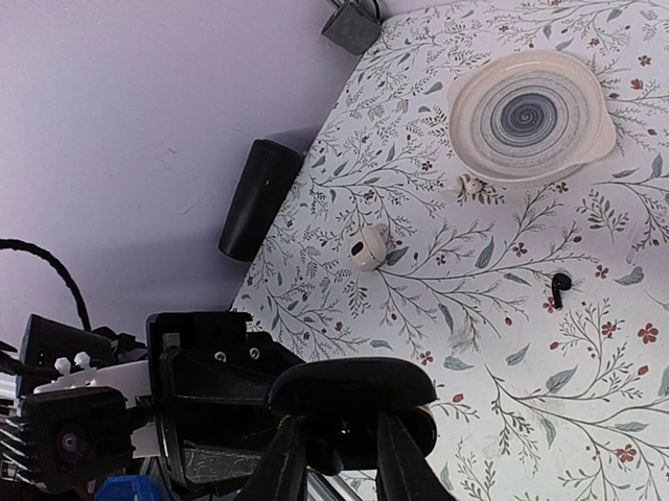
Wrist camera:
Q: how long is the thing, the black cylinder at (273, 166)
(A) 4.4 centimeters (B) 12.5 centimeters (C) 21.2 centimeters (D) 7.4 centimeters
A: (C) 21.2 centimeters
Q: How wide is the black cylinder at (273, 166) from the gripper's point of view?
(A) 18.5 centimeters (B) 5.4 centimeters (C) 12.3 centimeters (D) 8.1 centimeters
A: (D) 8.1 centimeters
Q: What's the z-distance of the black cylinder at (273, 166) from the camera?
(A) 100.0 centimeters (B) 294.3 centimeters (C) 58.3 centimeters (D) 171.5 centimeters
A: (C) 58.3 centimeters
